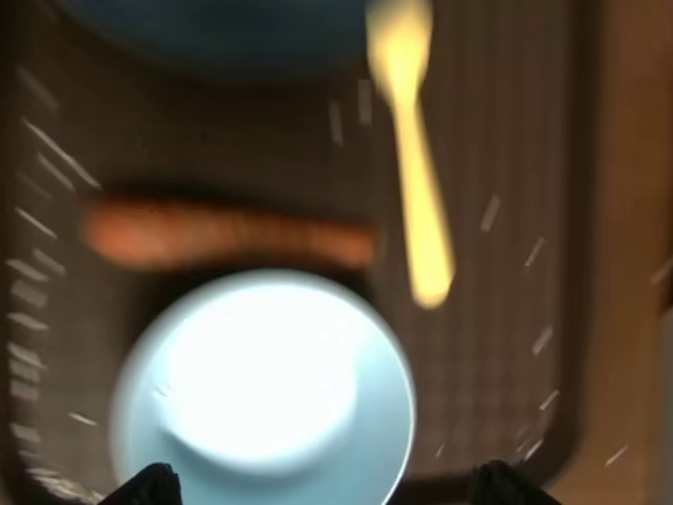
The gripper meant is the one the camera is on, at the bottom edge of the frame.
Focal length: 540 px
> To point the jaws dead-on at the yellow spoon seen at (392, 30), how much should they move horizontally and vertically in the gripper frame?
To center the yellow spoon seen at (392, 30) on the tool axis, the gripper moves 35mm to the right and 75mm up.
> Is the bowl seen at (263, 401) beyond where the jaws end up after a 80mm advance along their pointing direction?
Yes.
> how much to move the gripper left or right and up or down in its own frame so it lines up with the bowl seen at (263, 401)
In the gripper frame, pointing the fingers straight at the bowl seen at (263, 401) calls for a shift of 27mm to the left and 86mm down.
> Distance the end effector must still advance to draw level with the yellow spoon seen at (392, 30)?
The yellow spoon seen at (392, 30): 222mm.
